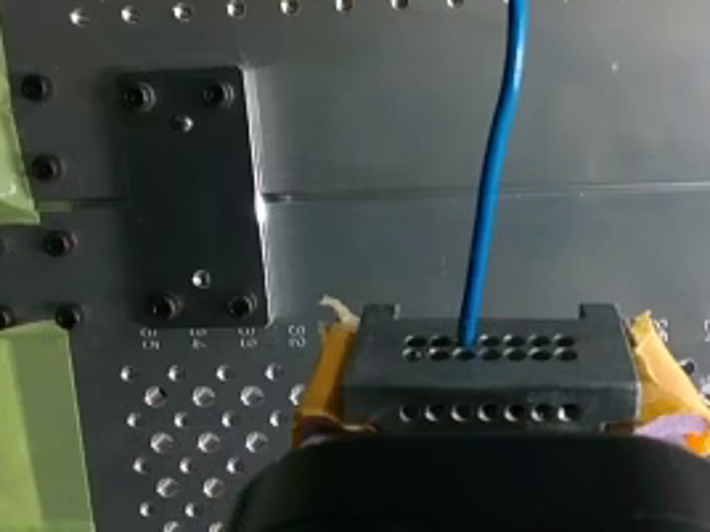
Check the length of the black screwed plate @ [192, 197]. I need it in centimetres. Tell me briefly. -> About 9.7 cm, I think.
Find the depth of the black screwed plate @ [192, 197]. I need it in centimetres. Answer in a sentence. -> The depth is 30.2 cm.
